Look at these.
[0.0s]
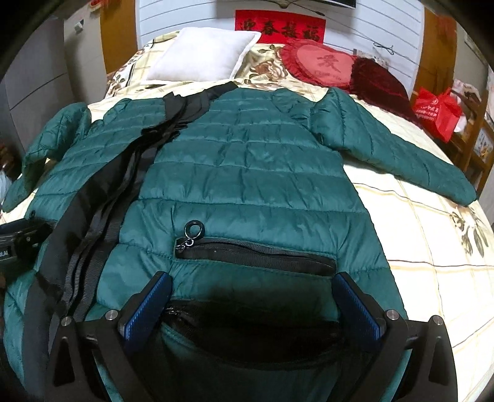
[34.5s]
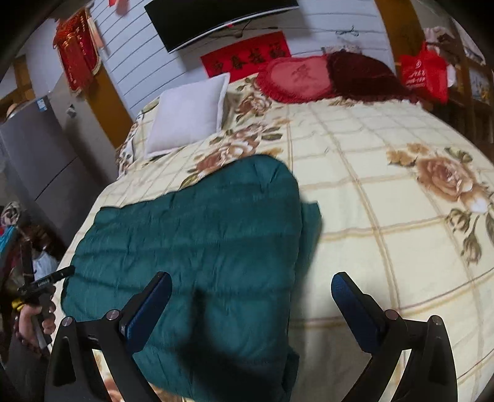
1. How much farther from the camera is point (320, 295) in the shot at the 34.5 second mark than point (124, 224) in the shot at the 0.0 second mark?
1.6 inches
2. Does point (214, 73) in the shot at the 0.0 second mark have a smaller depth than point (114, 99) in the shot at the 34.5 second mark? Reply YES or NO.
YES
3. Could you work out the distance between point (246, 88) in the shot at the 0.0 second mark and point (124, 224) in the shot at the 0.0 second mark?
14.0 inches
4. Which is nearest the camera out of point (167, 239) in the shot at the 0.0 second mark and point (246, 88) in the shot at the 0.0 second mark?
Point (167, 239) in the shot at the 0.0 second mark
